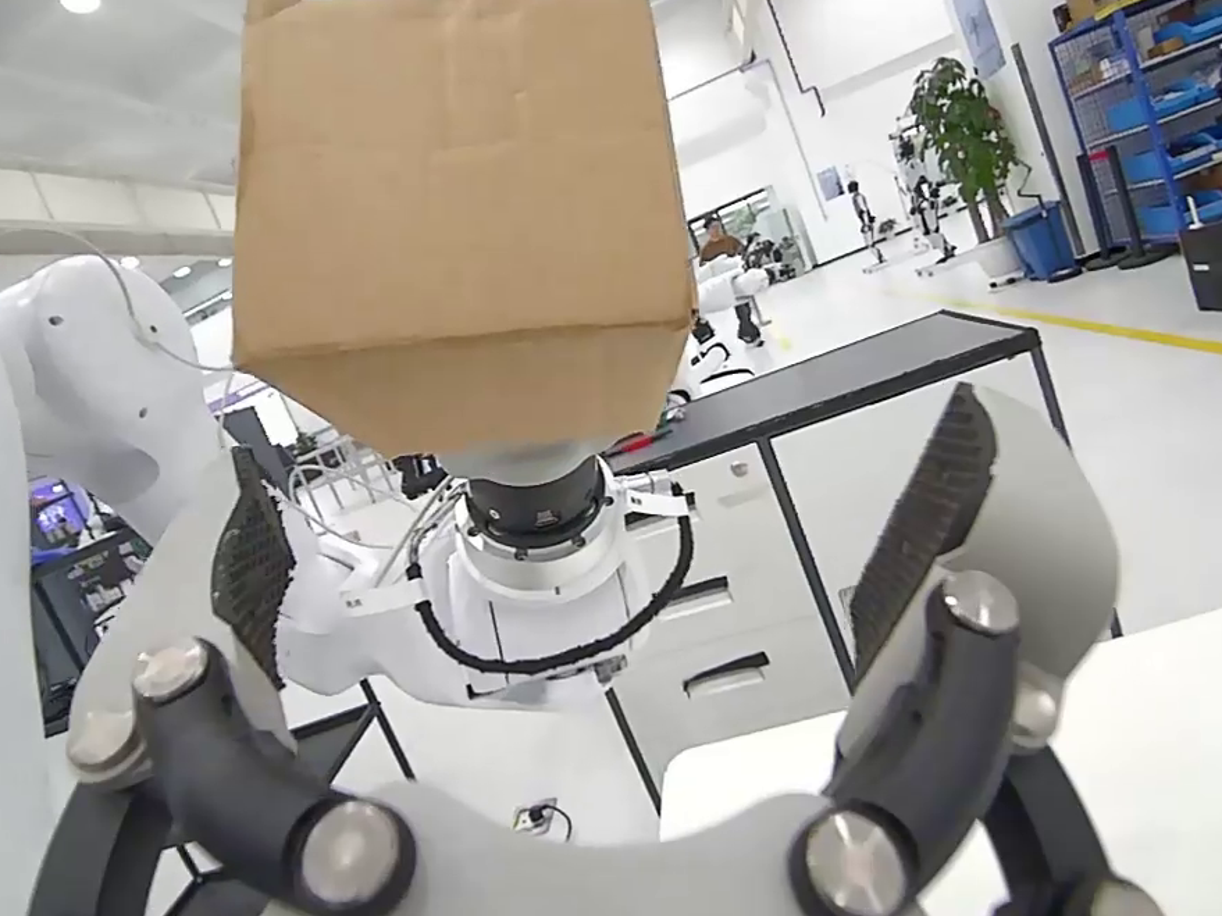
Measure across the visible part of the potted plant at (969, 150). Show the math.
Real size ≈ 115.9 cm
Endpoints: (923, 72), (1005, 209)
Size in pixels = √((1005 − 923)² + (209 − 72)²) = 160 px
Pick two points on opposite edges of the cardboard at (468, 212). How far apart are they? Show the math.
Real size ≈ 7.6 cm
Endpoints: (236, 225), (680, 201)
Size in pixels = √((680 − 236)² + (225 − 201)²) = 445 px
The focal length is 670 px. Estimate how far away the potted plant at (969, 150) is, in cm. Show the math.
Depth = focal length × real size / size in pixels = 670 × 115.9 / 160 = 485.3 cm
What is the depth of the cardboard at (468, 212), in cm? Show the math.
Depth = focal length × real size / size in pixels = 670 × 7.6 / 445 = 11.4 cm
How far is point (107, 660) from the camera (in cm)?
8.2
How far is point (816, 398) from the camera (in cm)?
92.5
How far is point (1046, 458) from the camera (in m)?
0.08
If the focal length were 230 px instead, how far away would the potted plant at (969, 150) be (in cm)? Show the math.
Depth = focal length × real size / size in pixels = 230 × 115.9 / 160 = 166.6 cm
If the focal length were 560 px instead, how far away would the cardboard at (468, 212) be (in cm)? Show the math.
Depth = focal length × real size / size in pixels = 560 × 7.6 / 445 = 9.6 cm
